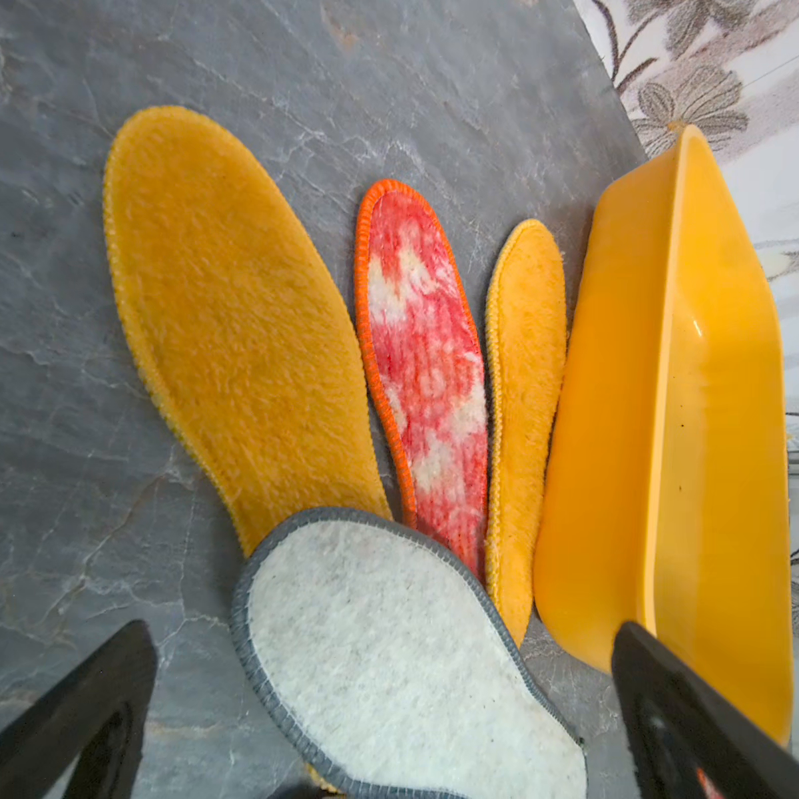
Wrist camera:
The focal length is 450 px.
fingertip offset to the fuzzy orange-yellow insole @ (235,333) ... left by 2.0 in; up by 1.5 in; forward by 3.2 in
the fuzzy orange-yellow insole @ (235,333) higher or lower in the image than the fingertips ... higher
